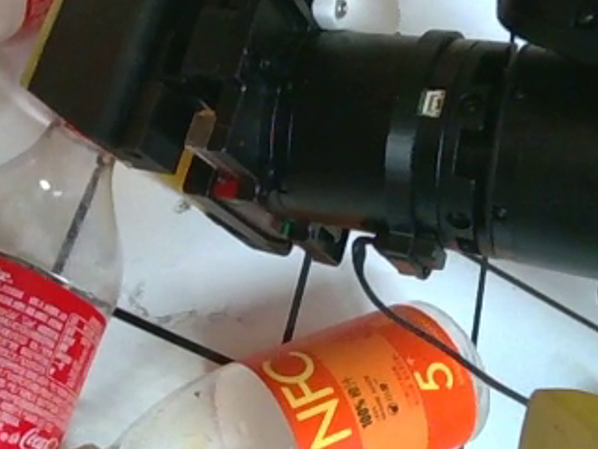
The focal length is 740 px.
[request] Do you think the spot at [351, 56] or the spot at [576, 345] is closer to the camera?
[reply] The spot at [351, 56] is closer to the camera.
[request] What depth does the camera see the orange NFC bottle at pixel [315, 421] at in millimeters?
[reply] Maybe 239 millimeters.
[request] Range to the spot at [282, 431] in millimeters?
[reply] That's 236 millimeters.
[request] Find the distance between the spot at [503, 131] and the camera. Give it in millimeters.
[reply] Estimated at 173 millimeters.
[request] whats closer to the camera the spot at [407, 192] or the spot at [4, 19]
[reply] The spot at [407, 192] is closer to the camera.
